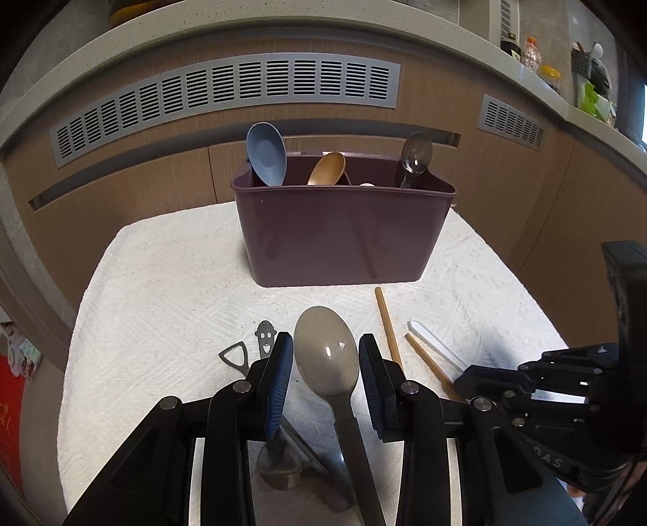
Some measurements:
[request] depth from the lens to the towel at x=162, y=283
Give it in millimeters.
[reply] roughly 227 millimeters
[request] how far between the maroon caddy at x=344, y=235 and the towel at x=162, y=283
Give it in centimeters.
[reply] roughly 19.8 centimeters
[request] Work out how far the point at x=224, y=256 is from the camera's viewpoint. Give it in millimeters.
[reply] roughly 265 millimeters
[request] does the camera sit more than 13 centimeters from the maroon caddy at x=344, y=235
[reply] yep
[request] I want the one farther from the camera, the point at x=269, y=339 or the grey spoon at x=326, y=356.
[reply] the point at x=269, y=339
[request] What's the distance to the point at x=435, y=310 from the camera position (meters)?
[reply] roughly 0.221 meters
